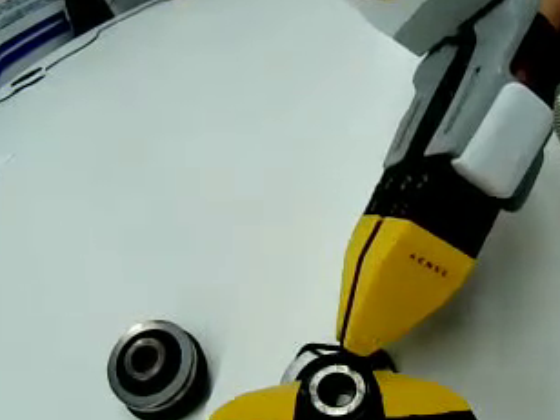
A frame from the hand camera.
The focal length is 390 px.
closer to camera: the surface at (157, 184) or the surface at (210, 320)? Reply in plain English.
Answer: The surface at (210, 320) is nearer.
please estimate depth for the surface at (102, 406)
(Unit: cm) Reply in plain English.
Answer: That's 14.9 cm.
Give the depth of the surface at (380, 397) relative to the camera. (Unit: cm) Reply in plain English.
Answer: It's 9.2 cm away.
